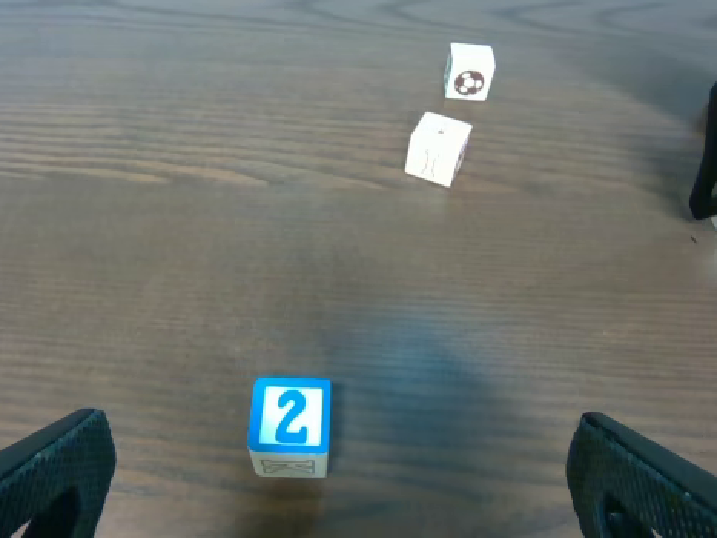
<question>With +z pointing forward from the camera, does the block seen at (290, 398) have the lesser z coordinate compared with the cube seen at (441, 136)?</question>
<answer>yes</answer>
<question>If the cube seen at (441, 136) is towed to the right on screen, is it being pulled toward the block seen at (290, 398)?</question>
<answer>no</answer>
<question>If a portrait-mode effect kept the foreground crisp and blurred the background, which of the cube seen at (441, 136) or the block seen at (290, 398) would end up blurrier?</question>
<answer>the cube</answer>
<question>Should I advise someone starting from the block seen at (290, 398) to search to the right in the image for the cube seen at (441, 136)?</question>
<answer>yes</answer>
